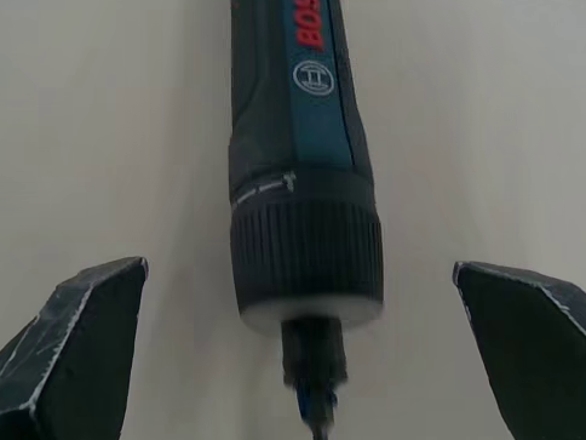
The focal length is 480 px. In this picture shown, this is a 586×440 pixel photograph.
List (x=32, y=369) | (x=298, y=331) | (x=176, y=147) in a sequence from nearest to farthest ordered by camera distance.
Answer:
(x=32, y=369) < (x=298, y=331) < (x=176, y=147)

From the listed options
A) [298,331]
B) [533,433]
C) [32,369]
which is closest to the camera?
[32,369]

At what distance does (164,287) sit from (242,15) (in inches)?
2.98

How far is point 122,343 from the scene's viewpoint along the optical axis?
0.286ft

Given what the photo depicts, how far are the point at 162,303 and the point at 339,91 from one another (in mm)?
69

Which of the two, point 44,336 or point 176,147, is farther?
point 176,147

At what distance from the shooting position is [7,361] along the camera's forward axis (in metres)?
0.060

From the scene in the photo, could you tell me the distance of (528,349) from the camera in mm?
80

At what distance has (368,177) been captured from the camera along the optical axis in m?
0.115

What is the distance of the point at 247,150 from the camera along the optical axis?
11.1 centimetres

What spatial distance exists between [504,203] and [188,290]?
102 millimetres

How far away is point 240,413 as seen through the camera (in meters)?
0.110

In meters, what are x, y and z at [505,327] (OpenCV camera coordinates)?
(0.039, 0.020, 0.088)

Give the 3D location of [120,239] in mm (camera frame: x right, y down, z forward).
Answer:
(-45, 5, 122)

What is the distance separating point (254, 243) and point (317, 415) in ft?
0.122

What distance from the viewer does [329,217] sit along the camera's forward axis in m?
0.103

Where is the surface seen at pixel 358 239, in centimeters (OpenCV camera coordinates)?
(1.4, 0.4, 10.5)

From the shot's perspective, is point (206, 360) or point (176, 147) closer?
point (206, 360)

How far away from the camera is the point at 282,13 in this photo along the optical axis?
0.127m

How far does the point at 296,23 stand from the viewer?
0.127 metres

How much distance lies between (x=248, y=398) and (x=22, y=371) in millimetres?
63

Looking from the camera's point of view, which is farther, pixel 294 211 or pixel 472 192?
pixel 472 192
